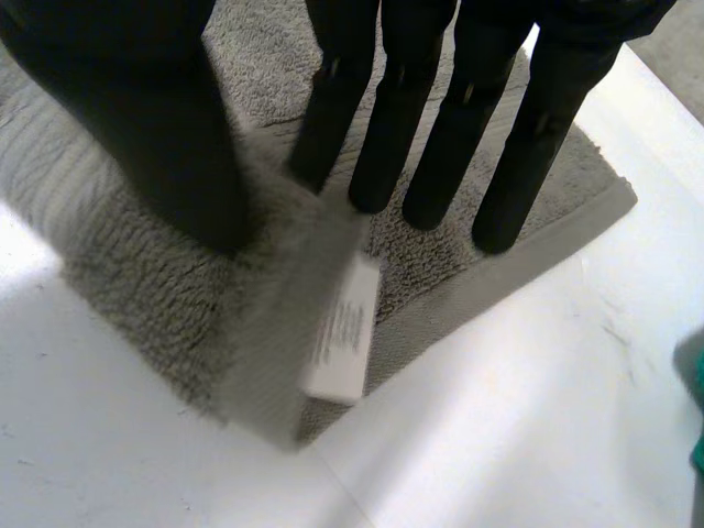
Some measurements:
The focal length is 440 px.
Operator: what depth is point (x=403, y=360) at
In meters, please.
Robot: I'd estimate 0.167 m.
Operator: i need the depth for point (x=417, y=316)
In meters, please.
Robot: Close to 0.177 m.
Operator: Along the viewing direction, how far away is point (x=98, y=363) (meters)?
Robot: I'd say 0.129 m.
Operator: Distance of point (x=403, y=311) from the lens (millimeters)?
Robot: Its depth is about 175 mm.
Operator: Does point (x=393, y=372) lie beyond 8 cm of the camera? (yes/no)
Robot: Yes.
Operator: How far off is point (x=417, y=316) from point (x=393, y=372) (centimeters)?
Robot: Close to 2.6 cm.
